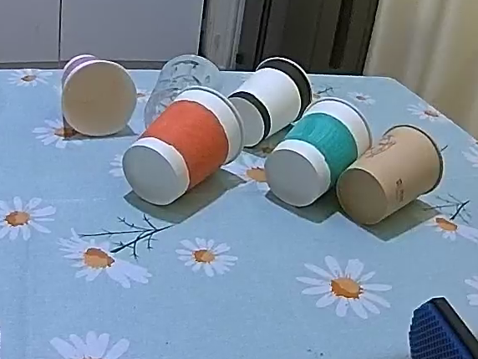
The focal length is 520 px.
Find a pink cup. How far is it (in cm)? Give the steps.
Position in the image: (99, 94)
Endpoints: (99, 58), (99, 136)
Span in the image = 136 − 58 = 78 px
True span ≈ 7.6 cm
Depth = focal length × true span / span in the image = 520 × 7.6 / 78 = 50.7 cm
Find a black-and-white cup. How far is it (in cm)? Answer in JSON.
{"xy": [272, 101], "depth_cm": 50.8}
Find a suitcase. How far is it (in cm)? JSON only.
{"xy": [314, 5], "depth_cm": 134.8}
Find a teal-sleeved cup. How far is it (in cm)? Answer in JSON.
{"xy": [318, 151], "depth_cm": 41.6}
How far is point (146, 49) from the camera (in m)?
1.813
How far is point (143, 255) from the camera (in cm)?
35.8
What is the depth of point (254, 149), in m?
0.523
